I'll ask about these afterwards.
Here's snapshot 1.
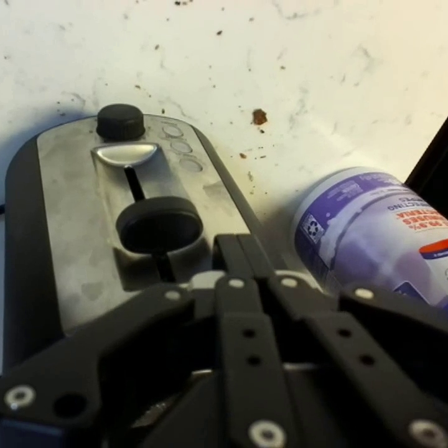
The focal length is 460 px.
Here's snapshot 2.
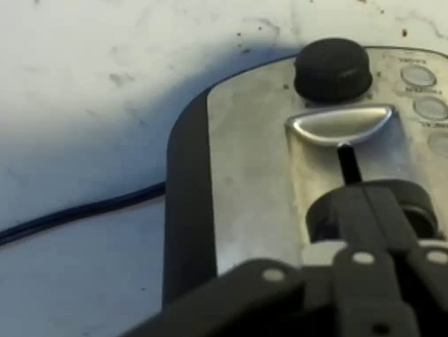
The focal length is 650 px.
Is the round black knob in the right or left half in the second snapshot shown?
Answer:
right
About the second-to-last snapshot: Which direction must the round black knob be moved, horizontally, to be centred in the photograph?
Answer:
right
